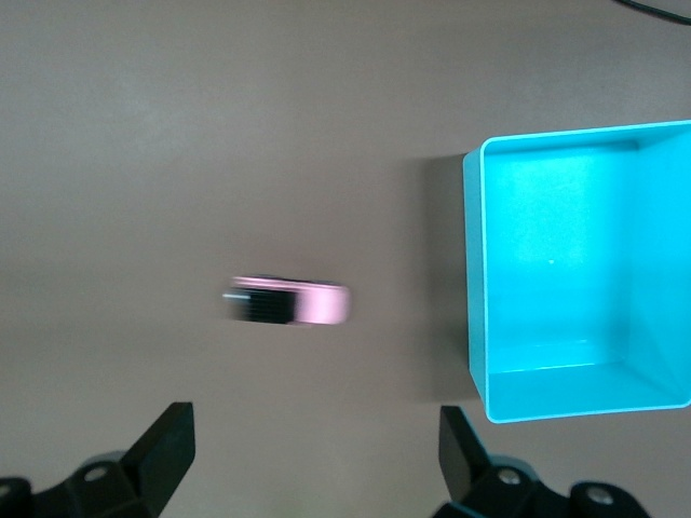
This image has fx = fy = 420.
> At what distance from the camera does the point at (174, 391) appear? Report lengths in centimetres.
57.9 centimetres
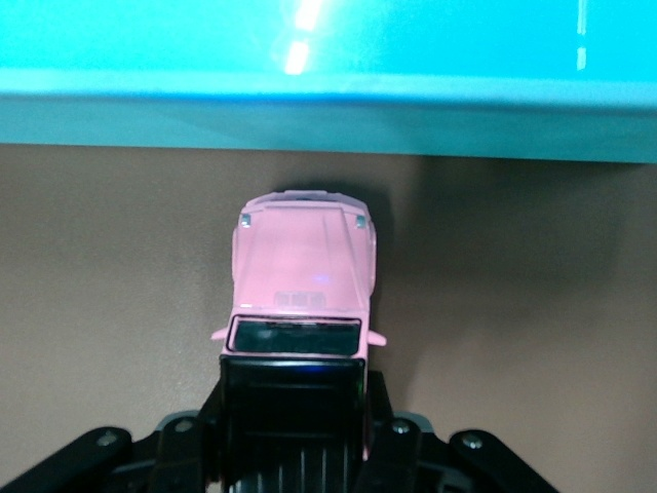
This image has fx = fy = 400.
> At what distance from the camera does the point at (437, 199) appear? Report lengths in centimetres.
16.4 centimetres
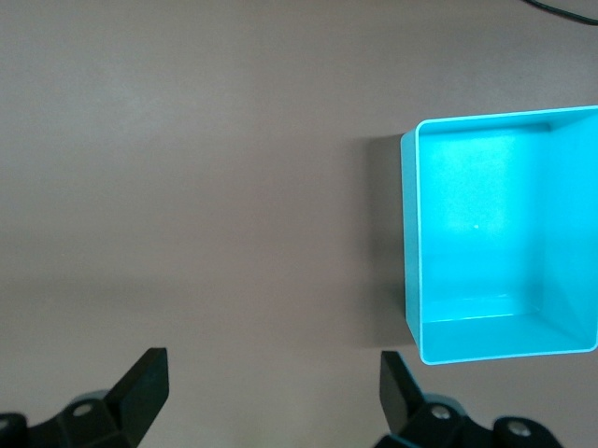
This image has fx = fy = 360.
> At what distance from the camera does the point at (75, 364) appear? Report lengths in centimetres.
59.1 centimetres
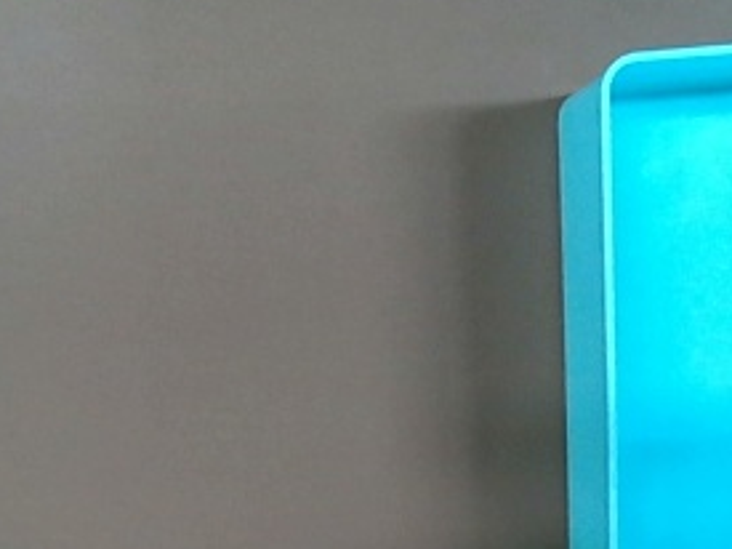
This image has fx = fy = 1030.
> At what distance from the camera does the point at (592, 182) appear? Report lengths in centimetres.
47.6 centimetres
